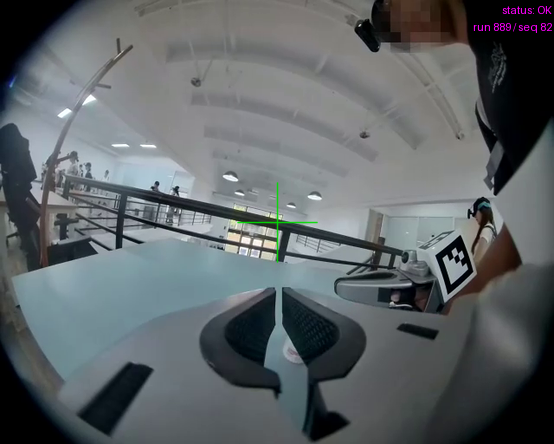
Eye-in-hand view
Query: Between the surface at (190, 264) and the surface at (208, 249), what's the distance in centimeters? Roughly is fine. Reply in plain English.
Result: Around 26 cm, point to point.
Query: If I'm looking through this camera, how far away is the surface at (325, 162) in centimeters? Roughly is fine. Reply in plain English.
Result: 445 cm from the camera.
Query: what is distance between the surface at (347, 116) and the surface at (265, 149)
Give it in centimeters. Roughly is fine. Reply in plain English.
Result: 292 cm or so.
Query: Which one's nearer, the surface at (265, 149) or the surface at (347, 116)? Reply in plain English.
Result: Looks like the surface at (347, 116).
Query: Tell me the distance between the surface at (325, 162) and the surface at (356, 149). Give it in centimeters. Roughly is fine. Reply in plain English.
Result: About 124 cm.
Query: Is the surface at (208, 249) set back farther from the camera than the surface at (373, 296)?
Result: Yes
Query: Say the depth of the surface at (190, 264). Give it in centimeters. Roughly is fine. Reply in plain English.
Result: It's about 48 cm away.
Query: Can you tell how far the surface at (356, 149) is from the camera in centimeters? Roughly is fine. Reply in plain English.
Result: About 339 cm from the camera.
